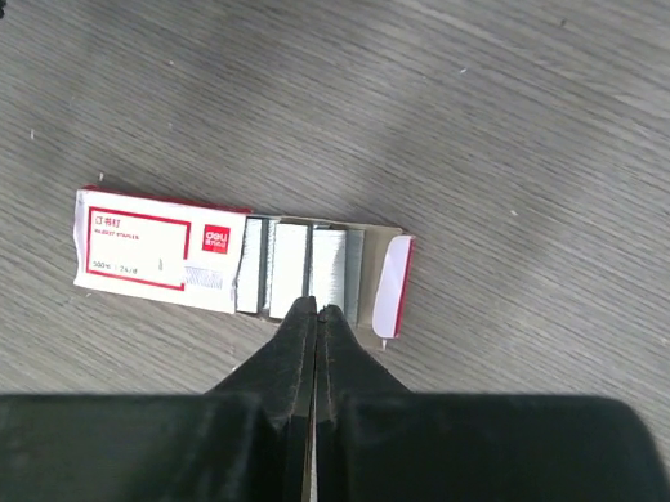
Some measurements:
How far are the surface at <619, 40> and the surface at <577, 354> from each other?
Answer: 11.0 centimetres.
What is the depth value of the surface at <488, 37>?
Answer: 17.5 centimetres.
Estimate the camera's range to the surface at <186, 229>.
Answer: 18.6 centimetres.
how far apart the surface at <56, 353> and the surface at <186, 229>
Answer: 8.8 centimetres.
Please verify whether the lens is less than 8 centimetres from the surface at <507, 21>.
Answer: No.
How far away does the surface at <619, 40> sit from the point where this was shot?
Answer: 17.0 centimetres.
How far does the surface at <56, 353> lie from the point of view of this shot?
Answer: 21.4 centimetres.
